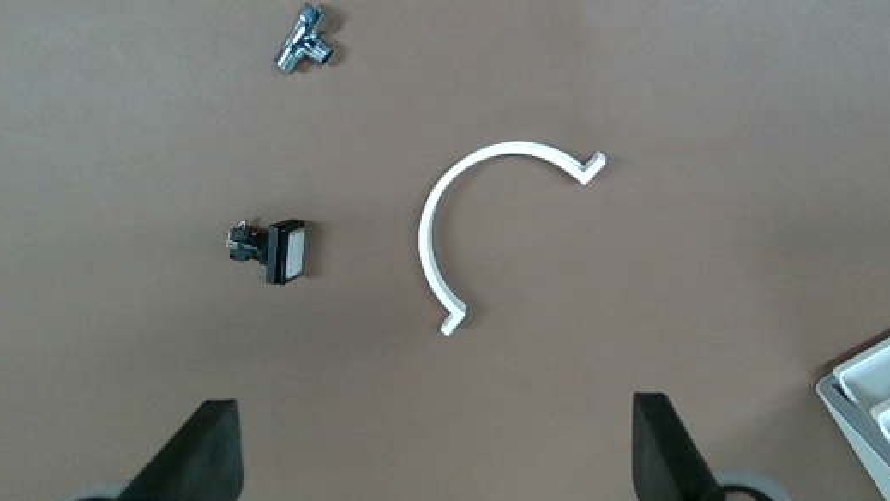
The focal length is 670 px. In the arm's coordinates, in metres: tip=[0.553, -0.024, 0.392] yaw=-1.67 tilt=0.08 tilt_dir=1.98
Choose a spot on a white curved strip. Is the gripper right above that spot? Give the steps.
White curved strip: at (427, 229)
Spot straight below the gripper: (503, 172)
Gap right in the image ≈ -0.063 m
Gap up in the image ≈ -0.043 m
Image right, in the arm's axes = (cos(yaw), sin(yaw)) = (cos(-1.67), sin(-1.67)) = (-0.099, -0.995)
Image up, in the arm's axes = (-sin(yaw), cos(yaw)) = (0.995, -0.099)
Move = gap right × image right + gap up × image up = -0.063 × (-0.099, -0.995) + (-0.043) × (0.995, -0.099) = (-0.037, 0.067) m
Goal = tip + move = (0.553, -0.024) + (-0.037, 0.067) = (0.516, 0.043) m
Length of the move = √((-0.037)² + 0.067²) = 0.077 m
Lined up (within 0.02 m)? 0.077 ≥ 0.02, so no
